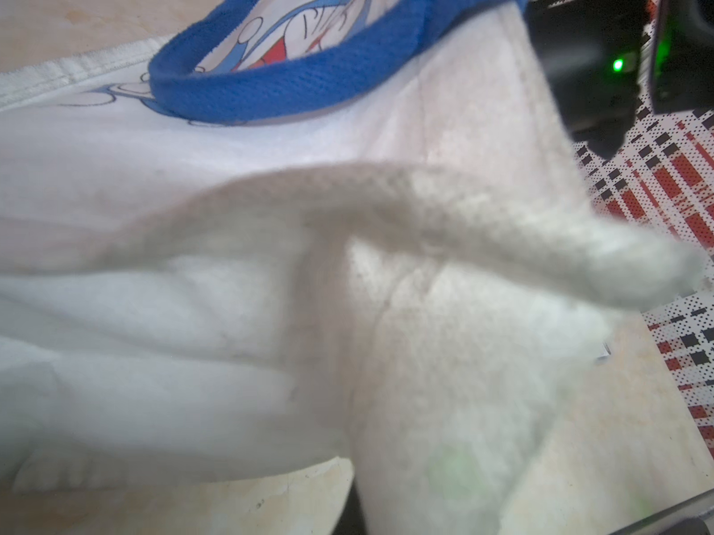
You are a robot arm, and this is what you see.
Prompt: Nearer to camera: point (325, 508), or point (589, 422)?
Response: Point (325, 508).

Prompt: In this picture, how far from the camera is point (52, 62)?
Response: ~0.288m.

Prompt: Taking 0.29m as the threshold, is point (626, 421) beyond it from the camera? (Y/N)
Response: Y.

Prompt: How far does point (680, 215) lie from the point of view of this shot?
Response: ~0.530m.

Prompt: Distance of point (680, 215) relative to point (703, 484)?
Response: ~0.443m.

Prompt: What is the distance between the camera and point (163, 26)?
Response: ~0.368m.

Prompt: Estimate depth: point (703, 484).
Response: ~0.388m.

